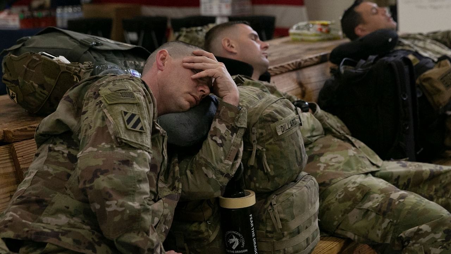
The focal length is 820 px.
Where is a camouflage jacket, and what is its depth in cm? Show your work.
Pixel: (329, 145)
Edge pixels: (255, 81), (359, 173)
Apparent size = sqrt((359 - 255)**2 + (173 - 81)**2) = 139 px
Real size ~ 54.4 cm
Distance = focal length * real size / apparent size = 820 * 54.4 / 139 = 320.9 cm
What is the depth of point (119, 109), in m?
2.306
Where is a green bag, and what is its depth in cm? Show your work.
Pixel: (270, 138)
Edge pixels: (259, 82), (277, 188)
Apparent size = sqrt((277 - 259)**2 + (188 - 82)**2) = 108 px
Real size ~ 35.3 cm
Distance = focal length * real size / apparent size = 820 * 35.3 / 108 = 268.0 cm
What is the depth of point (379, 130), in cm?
351.0
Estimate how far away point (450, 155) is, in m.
3.832
